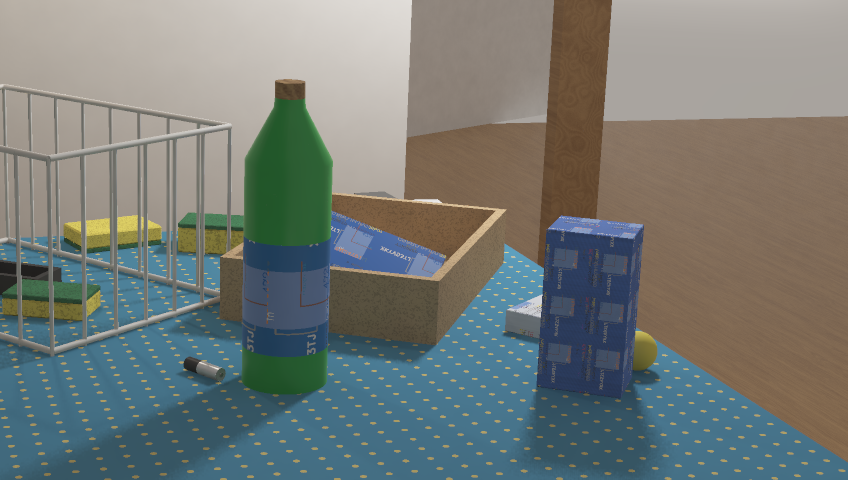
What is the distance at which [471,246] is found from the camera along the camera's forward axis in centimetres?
181.9

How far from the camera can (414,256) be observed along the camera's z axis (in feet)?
5.803

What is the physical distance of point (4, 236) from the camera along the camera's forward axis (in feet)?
7.766

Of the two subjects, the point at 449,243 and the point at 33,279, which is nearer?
the point at 33,279

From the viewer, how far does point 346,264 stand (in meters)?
1.738

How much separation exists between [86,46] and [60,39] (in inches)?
1.62

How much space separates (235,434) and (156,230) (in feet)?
2.306

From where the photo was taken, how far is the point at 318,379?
1.525m

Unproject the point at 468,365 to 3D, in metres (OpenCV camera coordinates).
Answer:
(0.048, 0.136, 1.620)

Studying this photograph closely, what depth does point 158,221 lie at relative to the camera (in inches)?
96.31

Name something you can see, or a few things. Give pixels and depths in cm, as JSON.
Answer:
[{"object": "sponge", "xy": [40, 300], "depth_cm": 171.0}, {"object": "battery", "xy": [204, 368], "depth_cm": 154.2}]

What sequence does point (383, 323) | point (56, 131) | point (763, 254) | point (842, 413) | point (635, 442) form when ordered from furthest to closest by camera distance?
point (763, 254), point (842, 413), point (56, 131), point (383, 323), point (635, 442)

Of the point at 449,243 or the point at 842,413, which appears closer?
the point at 449,243

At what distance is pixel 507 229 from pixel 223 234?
3.020 metres

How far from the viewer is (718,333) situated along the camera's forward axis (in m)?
3.959

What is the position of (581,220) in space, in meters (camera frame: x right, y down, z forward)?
(0.165, -0.020, 1.565)

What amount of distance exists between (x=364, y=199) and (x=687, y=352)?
6.305ft

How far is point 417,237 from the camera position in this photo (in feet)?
6.723
